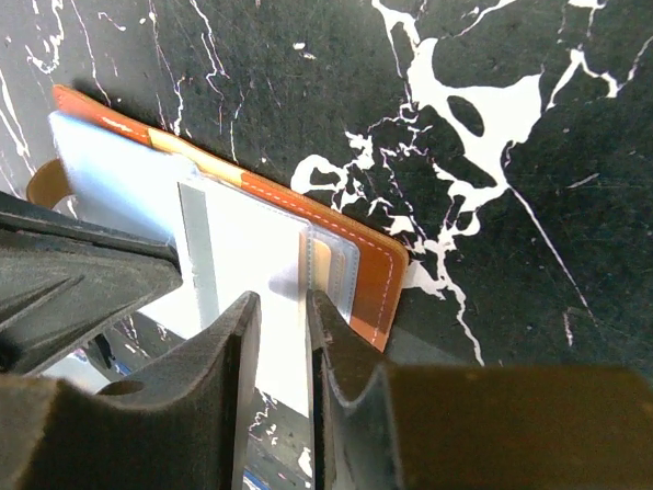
Give me the range from the camera to the silvery-grey credit card at (247, 252). (in centimetres) Number only. 16.5
Give me the range from the camera to the spot at pixel (290, 30). (in centimetres) Number only. 11.1
Give me the range from the camera to the spot at pixel (126, 98). (in centimetres) Number only. 16.7
Give me the range from the camera to the spot at pixel (121, 78). (in centimetres) Number only. 16.2
Give me the range from the camera to the spot at pixel (627, 104). (in centimetres) Number only. 8.1
Give me the range from the camera to the spot at pixel (6, 8). (in centimetres) Number only. 18.3
